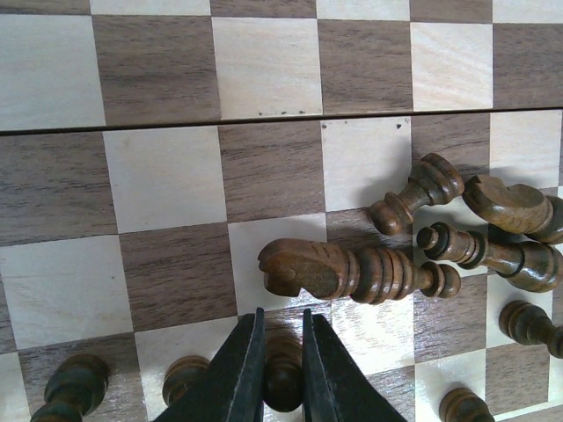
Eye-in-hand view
(1) I want to know how far the upright dark pawn at [283, 382] is from the camera. [centimetres] Return JSON.
Solution: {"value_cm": 8.7}
(2) Is the camera more than 20 centimetres away from the fallen knight at [325, 268]? Return JSON.
Solution: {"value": false}
(3) For this image, is the camera closer to the spot at pixel [455, 195] or not, when compared with the spot at pixel [410, 392]? Return JSON.
Solution: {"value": true}
(4) Camera-to-spot at pixel [369, 38] range, in centimetres? Return JSON.
Solution: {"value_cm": 10.5}
(5) Tell me the distance from the camera to the spot at pixel [457, 114]. [centimetres] Return JSON.
Solution: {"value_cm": 11.4}
(6) Compared to the spot at pixel [25, 351], how much farther from the lens is the spot at pixel [476, 114], in centimetres? Return JSON.
Solution: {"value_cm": 2.1}
(7) Depth reading at the spot at pixel [383, 190], in centimetres? Return JSON.
Solution: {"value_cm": 11.2}
